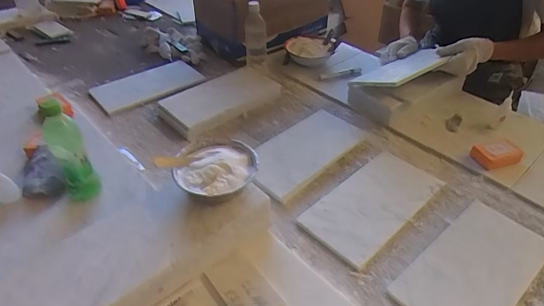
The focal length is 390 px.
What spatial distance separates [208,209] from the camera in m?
0.659

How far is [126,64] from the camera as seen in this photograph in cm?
128.1

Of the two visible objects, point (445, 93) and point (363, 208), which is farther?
point (445, 93)

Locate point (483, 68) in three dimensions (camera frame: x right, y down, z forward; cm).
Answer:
(59.0, -23.6, 108.1)

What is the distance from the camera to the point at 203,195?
2.091ft

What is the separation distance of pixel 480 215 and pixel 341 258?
11.56 inches

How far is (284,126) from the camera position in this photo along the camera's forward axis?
1014 mm

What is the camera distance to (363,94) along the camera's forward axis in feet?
3.198

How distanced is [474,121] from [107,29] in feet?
4.456

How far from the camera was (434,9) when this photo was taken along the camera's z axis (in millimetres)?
1172

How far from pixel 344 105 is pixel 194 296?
2.154ft

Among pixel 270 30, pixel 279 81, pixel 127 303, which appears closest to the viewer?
pixel 127 303

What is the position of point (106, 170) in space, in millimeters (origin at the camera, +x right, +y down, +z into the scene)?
(-377, 39, 883)

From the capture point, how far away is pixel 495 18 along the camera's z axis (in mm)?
1109

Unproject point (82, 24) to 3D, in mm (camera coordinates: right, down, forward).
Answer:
(-753, -512, 1546)

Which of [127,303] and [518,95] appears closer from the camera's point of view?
[127,303]

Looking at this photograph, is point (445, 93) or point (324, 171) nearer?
point (324, 171)

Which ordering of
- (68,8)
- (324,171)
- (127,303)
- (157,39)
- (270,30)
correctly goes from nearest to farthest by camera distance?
(127,303) → (324,171) → (270,30) → (157,39) → (68,8)

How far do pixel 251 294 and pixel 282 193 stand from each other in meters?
0.239

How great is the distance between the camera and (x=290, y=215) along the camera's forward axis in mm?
769

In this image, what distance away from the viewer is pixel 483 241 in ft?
2.265

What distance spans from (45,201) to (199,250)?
14.66 inches

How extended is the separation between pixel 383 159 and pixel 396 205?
0.476ft
